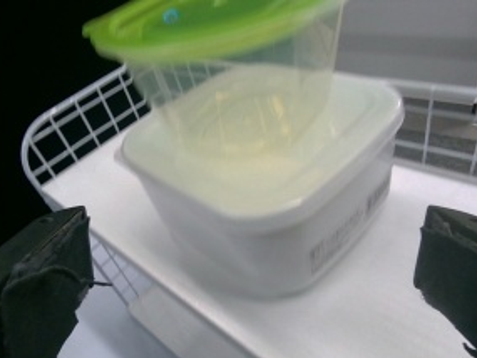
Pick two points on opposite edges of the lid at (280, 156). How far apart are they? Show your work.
True span ≈ 10.8 cm
Edge pixels: (160, 183), (395, 132)
Apparent span = √((395 − 160)² + (183 − 132)²) = 240 px
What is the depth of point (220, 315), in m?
0.179
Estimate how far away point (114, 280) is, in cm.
49.3
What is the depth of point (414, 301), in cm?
16.0
